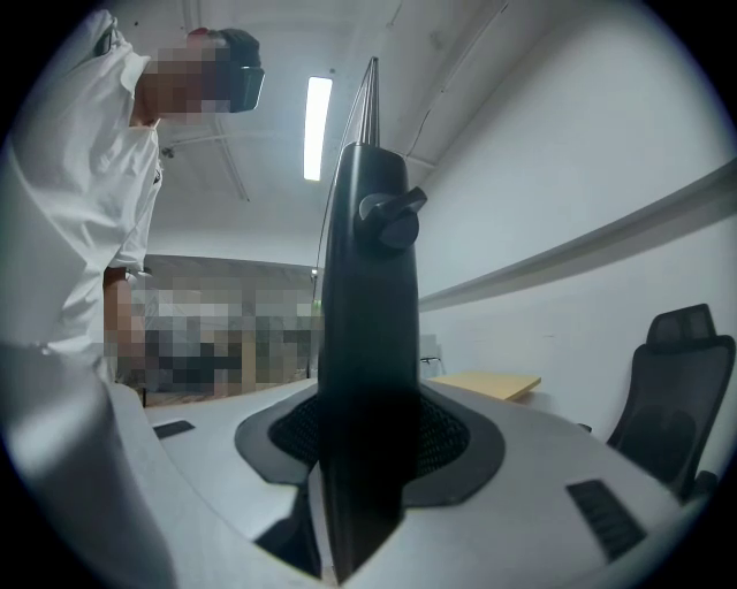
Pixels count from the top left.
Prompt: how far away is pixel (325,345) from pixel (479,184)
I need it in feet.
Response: about 6.3 feet

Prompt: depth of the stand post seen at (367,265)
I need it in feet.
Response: about 0.3 feet

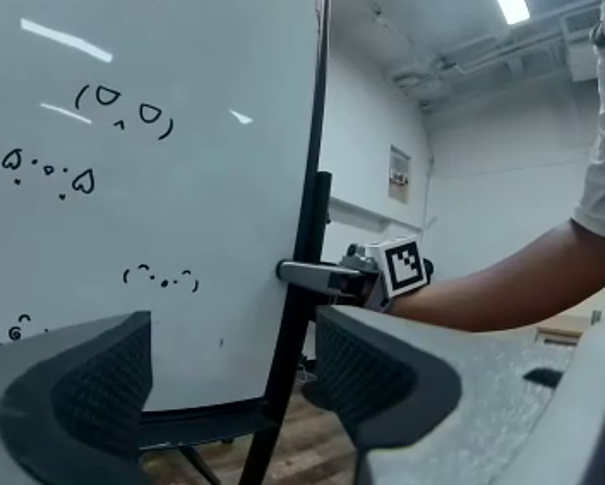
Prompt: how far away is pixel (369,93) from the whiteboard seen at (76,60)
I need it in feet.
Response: about 9.4 feet

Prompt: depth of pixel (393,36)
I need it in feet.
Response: about 6.9 feet

